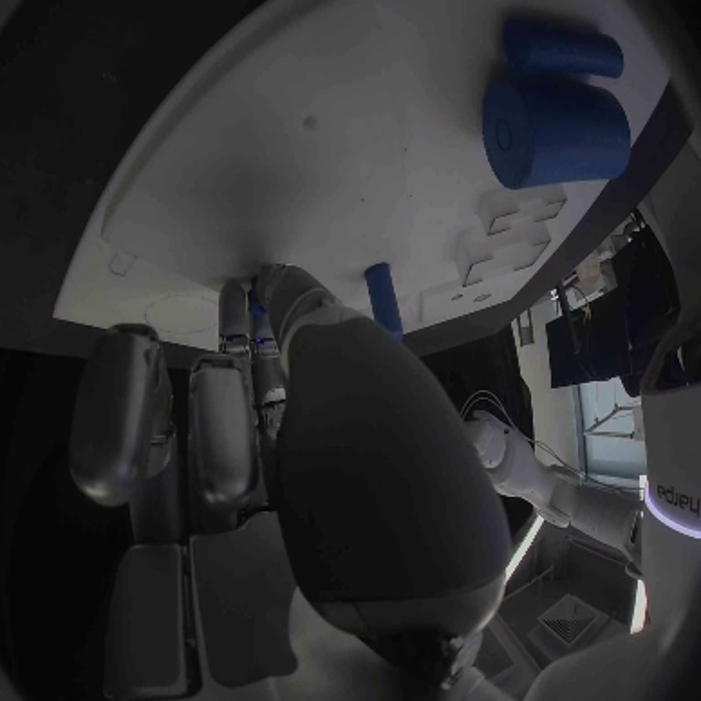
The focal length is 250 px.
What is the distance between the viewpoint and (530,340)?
8.723ft

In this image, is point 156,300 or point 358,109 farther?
point 156,300

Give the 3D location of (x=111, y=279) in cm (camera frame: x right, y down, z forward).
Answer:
(-12.6, -3.3, 8.7)

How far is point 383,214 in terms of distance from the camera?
10.5 cm

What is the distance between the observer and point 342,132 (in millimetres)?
65

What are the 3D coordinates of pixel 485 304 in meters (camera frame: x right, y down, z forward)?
(0.201, -0.055, 0.335)

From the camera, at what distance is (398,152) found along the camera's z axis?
0.07 meters

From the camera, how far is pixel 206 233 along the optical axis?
80 mm

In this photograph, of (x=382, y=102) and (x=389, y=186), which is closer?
(x=382, y=102)

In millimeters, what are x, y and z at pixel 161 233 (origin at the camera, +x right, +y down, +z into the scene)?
(-69, -36, 69)

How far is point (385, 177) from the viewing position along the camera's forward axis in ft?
0.28

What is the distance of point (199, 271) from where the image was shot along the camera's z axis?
9.7 centimetres

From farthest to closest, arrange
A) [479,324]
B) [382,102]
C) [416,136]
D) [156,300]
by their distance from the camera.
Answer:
[479,324]
[156,300]
[416,136]
[382,102]

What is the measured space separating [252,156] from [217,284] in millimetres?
67

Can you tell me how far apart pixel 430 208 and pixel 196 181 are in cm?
11.6

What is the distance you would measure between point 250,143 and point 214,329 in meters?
0.16

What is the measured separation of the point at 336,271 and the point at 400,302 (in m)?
0.12

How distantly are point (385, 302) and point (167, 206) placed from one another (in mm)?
115

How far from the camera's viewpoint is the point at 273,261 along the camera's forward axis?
0.367 ft

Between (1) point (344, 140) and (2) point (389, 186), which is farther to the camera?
(2) point (389, 186)

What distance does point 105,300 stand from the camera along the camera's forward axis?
3.82 inches

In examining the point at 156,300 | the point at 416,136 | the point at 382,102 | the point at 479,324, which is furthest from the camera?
the point at 479,324

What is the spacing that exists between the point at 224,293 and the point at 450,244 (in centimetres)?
15.4
